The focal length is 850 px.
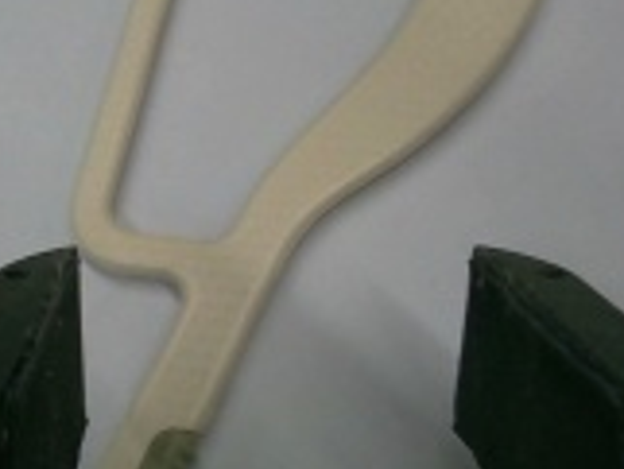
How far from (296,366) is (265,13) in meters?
0.064

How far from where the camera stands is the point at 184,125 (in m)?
0.140

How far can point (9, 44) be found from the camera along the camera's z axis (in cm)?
14.9

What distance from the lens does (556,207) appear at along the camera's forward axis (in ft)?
0.431

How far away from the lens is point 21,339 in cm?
7.5

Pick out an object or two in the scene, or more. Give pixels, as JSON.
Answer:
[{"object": "hanger", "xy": [292, 184]}]

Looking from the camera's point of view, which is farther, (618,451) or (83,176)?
(83,176)

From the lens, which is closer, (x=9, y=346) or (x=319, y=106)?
(x=9, y=346)

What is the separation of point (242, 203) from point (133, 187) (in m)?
0.018

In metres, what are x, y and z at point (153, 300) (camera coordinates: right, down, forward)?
(-0.025, 0.010, 0.127)

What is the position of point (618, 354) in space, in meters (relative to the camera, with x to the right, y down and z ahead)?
(0.026, 0.010, 0.076)

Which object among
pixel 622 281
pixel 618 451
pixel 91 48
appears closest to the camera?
pixel 618 451

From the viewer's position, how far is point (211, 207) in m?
0.133

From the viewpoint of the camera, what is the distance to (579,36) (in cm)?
14.4

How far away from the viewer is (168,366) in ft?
0.398

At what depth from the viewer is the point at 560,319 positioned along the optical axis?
0.268ft

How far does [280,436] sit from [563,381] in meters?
0.050
